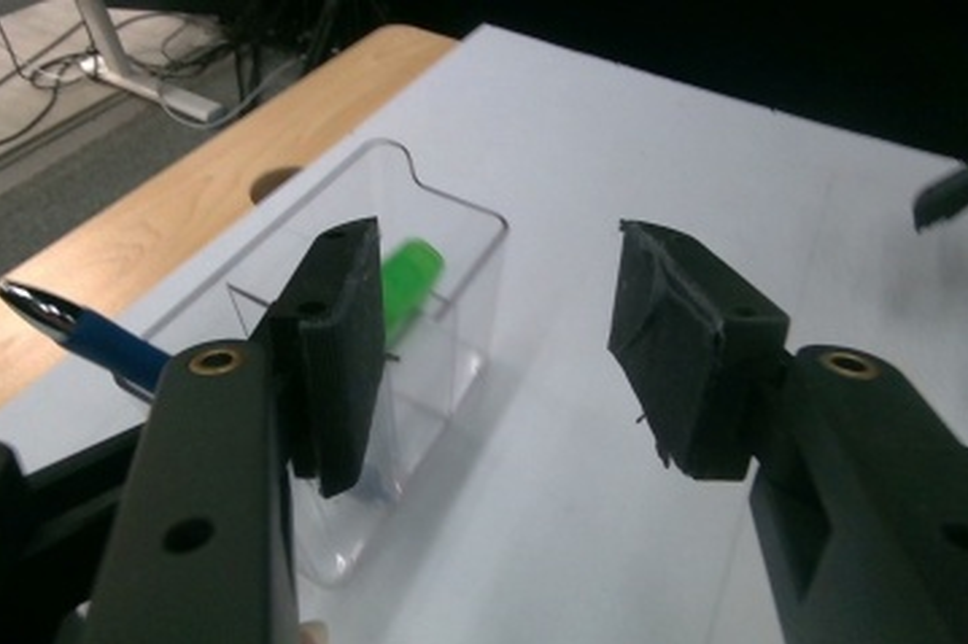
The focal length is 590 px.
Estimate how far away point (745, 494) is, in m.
0.244
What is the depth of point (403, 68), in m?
0.500
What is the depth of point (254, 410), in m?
0.069
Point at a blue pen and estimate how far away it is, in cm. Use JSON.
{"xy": [82, 332], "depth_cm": 13.7}
